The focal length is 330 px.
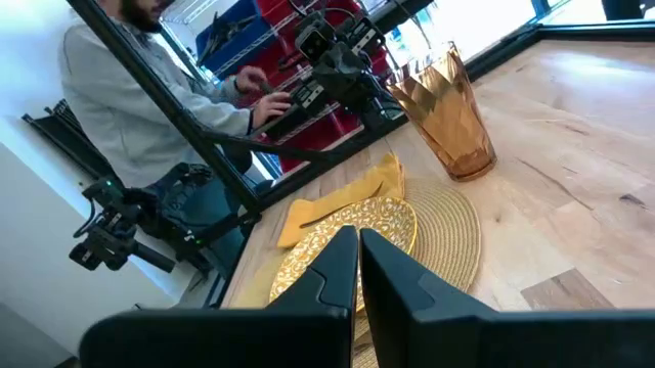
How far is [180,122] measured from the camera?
2.473ft

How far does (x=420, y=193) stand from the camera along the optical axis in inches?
18.38

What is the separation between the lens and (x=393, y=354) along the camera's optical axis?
0.070m

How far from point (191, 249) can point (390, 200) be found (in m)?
0.702

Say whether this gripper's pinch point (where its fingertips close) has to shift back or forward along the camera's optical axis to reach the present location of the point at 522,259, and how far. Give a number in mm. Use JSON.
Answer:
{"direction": "forward", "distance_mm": 178}

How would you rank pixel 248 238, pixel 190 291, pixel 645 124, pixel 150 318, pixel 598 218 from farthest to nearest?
1. pixel 190 291
2. pixel 248 238
3. pixel 645 124
4. pixel 598 218
5. pixel 150 318

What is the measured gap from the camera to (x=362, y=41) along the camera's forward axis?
1.883ft

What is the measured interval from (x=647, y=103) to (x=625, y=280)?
0.235 m

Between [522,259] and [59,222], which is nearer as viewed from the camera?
[522,259]

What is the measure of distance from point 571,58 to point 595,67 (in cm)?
7.7

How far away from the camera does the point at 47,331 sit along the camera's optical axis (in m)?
2.831

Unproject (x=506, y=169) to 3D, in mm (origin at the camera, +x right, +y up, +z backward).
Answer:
(218, 19, -399)

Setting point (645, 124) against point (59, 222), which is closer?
point (645, 124)

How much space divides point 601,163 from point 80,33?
108.0cm

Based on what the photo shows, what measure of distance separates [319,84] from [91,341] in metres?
0.567

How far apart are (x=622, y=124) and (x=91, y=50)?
107.2 centimetres

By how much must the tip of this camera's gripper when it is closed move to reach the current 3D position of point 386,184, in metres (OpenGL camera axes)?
(0.084, 0.019, -0.417)

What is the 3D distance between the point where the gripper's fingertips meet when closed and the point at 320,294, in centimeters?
4.9

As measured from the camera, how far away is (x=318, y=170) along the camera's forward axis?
80.9 centimetres

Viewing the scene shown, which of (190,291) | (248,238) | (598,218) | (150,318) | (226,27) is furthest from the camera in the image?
(190,291)

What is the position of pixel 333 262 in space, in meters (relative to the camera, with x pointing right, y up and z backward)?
(0.002, -0.018, -0.077)

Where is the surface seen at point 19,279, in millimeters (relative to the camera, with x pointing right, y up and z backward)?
(-2468, -763, -2644)

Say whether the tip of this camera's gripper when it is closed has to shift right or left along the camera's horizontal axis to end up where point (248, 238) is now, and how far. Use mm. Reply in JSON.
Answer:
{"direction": "left", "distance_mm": 189}

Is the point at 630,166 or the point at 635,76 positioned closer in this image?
the point at 630,166

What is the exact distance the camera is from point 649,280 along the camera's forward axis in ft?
0.718

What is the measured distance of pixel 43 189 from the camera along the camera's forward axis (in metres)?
2.468

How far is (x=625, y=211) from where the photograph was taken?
0.266 m
